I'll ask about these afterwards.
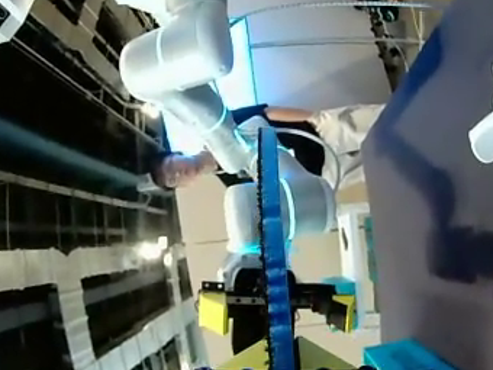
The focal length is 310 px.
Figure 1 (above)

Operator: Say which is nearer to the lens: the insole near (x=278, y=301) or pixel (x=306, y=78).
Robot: the insole near (x=278, y=301)
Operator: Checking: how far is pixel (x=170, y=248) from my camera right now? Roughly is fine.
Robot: roughly 600 centimetres
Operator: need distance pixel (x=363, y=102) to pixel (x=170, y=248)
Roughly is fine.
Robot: roughly 487 centimetres
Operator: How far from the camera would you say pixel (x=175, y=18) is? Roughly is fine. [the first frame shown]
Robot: roughly 45 centimetres
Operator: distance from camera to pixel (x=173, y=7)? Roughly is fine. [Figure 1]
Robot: roughly 48 centimetres
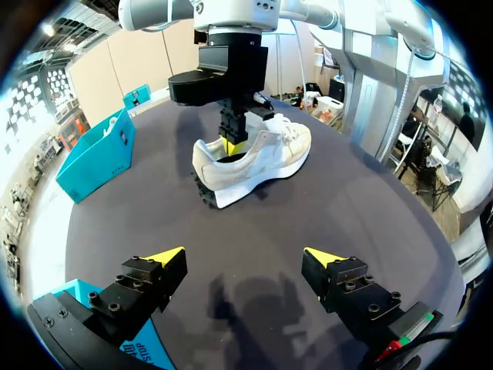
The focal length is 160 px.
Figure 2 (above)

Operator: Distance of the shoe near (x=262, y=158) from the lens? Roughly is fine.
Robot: roughly 28 centimetres
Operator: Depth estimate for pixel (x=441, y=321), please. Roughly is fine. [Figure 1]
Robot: roughly 49 centimetres
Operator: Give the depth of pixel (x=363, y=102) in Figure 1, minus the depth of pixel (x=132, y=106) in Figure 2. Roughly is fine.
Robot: 105 centimetres
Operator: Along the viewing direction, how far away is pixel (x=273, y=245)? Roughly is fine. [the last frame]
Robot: roughly 25 centimetres
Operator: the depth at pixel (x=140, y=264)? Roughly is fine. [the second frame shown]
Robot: roughly 7 centimetres
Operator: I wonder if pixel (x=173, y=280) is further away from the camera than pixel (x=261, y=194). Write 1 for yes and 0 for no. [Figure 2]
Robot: 0
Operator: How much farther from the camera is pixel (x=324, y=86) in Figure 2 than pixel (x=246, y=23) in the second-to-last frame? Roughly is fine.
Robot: 50 centimetres
